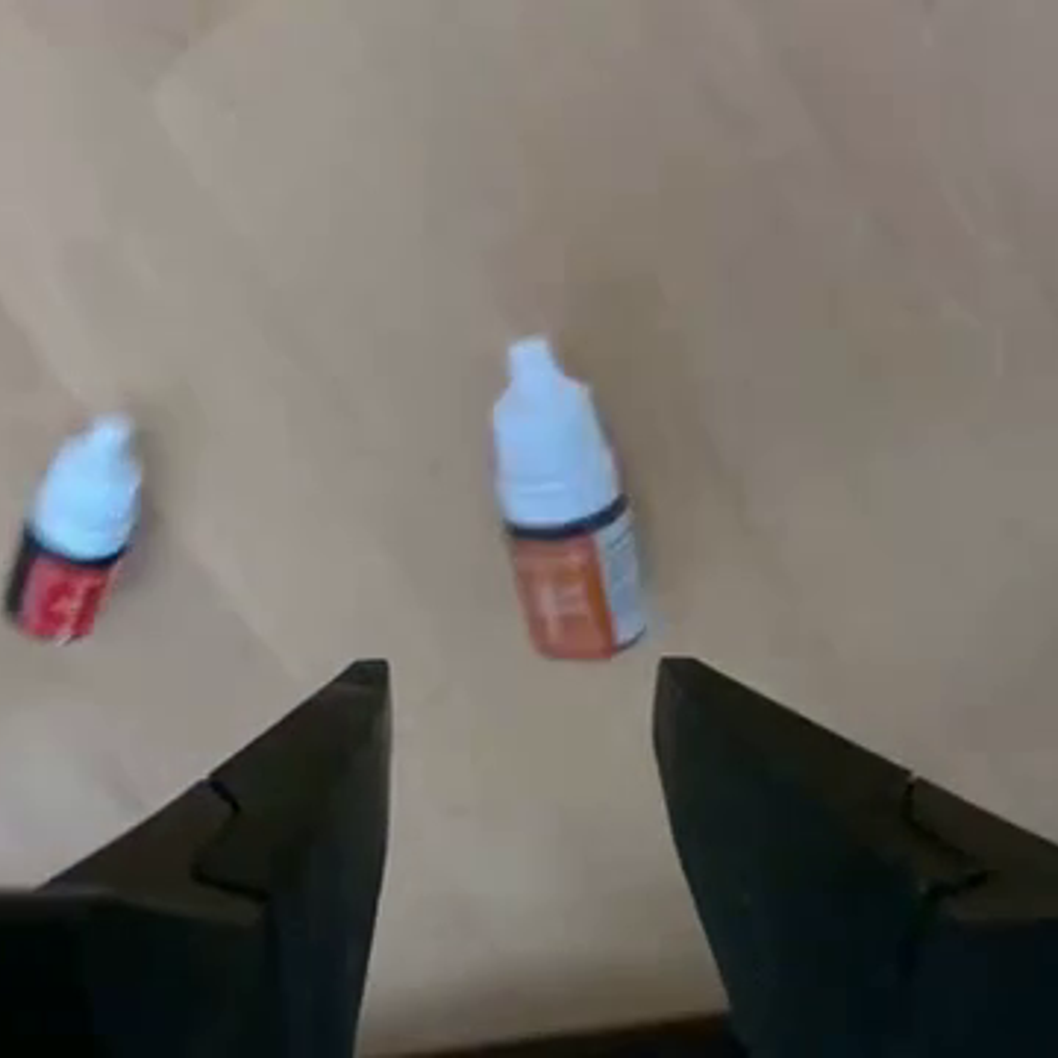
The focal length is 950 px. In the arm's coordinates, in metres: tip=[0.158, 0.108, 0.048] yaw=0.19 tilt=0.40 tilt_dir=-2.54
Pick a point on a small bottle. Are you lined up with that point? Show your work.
Small bottle: pixel (556, 474)
Going straight down, the gripper lands at: (585, 556)
Error right in the image ≈ -0.005 m
Error up in the image ≈ 0.012 m
Image right, in the arm's axes = (cos(yaw), sin(yaw)) = (cos(0.19), sin(0.19)) = (0.982, 0.189)
Image up, in the arm's axes = (-sin(yaw), cos(yaw)) = (-0.189, 0.982)
Move = error right × image right + error up × image up = -0.005 × (0.982, 0.189) + 0.012 × (-0.189, 0.982) = (-0.007, 0.011) m
New position = tip + move = (0.158, 0.108) + (-0.007, 0.011) = (0.151, 0.119) m
Distance to move = √((-0.007)² + 0.011²) = 0.013 m
Lined up (within 0.02 m)? 0.013 < 0.02, so yes
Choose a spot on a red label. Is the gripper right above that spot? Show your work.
Red label: pixel (66, 589)
Going straight down, the gripper lands at: (585, 556)
Error right in the image ≈ -0.095 m
Error up in the image ≈ -0.027 m
Image right, in the arm's axes = (cos(yaw), sin(yaw)) = (cos(0.19), sin(0.19)) = (0.982, 0.189)
Image up, in the arm's axes = (-sin(yaw), cos(yaw)) = (-0.189, 0.982)
Move = error right × image right + error up × image up = -0.095 × (0.982, 0.189) + (-0.027) × (-0.189, 0.982) = (-0.088, -0.044) m
New position = tip + move = (0.158, 0.108) + (-0.088, -0.044) = (0.070, 0.064) m
Distance to move = √((-0.088)² + (-0.044)²) = 0.098 m
Lined up (within 0.02 m)? 0.098 ≥ 0.02, so no
